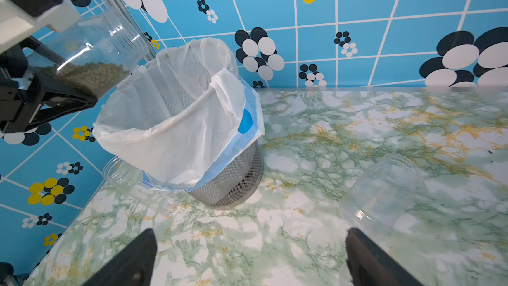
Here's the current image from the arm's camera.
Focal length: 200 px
Operator: How far apart are the fingertips and the tall jar at (101, 48)? Reply in plain English.
Robot: From the end effector fingertips to the tall jar at (101, 48) it is 26.1 centimetres.
